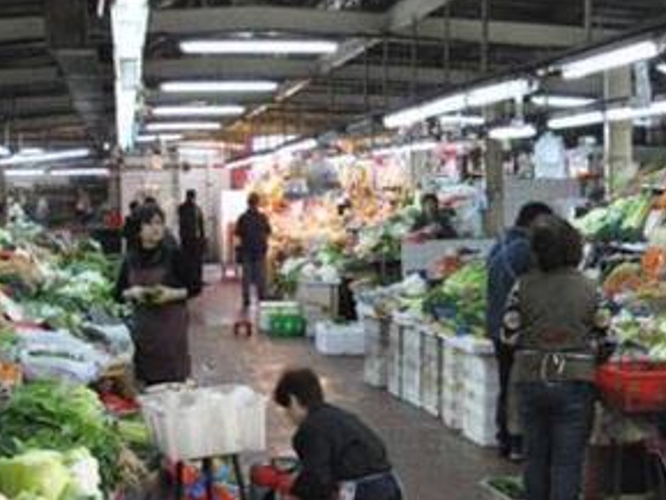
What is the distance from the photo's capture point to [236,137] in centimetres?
3731

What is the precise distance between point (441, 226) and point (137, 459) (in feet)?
33.6

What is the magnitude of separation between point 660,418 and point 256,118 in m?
25.7

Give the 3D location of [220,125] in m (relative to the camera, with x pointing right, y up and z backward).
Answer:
(-2.70, 3.00, -29.06)

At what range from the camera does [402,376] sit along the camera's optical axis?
463 inches

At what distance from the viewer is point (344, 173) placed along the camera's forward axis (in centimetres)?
2586

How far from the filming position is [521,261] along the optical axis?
8.09 metres

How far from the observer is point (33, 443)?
4.45 metres

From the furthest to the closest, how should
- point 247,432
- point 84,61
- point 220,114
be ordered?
1. point 220,114
2. point 84,61
3. point 247,432

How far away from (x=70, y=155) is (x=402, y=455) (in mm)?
21062

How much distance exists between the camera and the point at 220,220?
32047mm

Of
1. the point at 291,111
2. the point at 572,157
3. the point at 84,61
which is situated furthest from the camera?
the point at 291,111

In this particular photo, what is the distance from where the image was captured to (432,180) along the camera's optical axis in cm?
2101

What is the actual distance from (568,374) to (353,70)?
601 inches

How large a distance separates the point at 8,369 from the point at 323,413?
1.60m

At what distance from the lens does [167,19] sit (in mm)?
12761

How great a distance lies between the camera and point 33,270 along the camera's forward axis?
39.1ft

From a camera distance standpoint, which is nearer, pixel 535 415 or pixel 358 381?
pixel 535 415

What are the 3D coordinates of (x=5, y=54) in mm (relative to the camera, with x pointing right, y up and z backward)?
(-4515, 2710, -16878)

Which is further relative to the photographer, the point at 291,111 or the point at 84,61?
the point at 291,111

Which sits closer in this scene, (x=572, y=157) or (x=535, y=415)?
(x=535, y=415)

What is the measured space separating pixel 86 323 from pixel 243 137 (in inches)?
1097

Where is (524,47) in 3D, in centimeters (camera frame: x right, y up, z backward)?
(259, 275, -1608)
